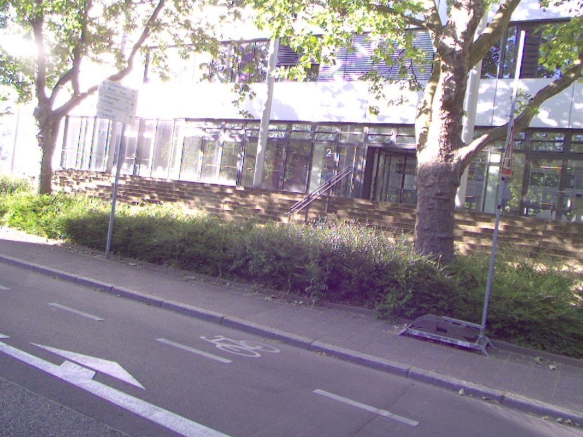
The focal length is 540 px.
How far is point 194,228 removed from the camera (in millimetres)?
11391

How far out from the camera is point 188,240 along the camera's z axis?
10.8 metres

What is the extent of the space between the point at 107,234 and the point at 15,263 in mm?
2259

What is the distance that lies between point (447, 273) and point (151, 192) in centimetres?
1544

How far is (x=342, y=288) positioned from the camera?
891 centimetres

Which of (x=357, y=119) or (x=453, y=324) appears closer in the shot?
(x=453, y=324)

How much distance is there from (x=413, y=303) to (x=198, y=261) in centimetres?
426

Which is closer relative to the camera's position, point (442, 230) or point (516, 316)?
point (516, 316)

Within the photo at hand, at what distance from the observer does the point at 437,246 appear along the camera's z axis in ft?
28.5

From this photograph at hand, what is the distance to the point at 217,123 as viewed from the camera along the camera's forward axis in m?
29.5

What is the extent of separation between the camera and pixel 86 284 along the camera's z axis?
8.80m

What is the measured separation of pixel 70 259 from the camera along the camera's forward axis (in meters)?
10.7

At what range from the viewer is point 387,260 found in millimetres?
8643

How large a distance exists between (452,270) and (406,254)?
739mm

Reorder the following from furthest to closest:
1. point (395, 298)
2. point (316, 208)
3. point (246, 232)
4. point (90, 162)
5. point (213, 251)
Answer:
1. point (90, 162)
2. point (316, 208)
3. point (246, 232)
4. point (213, 251)
5. point (395, 298)

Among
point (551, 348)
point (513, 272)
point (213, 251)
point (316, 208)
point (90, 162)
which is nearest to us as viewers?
point (551, 348)

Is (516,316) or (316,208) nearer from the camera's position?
(516,316)

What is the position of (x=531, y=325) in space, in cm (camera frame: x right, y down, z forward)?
(326, 140, 749)

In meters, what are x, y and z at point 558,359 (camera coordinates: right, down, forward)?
(3.47, 1.76, 7.20)

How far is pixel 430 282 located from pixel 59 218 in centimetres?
864

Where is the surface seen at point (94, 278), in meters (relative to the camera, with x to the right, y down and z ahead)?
(-3.37, 0.99, 9.09)

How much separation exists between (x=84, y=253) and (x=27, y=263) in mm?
1979

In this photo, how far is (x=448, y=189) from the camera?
28.4 feet
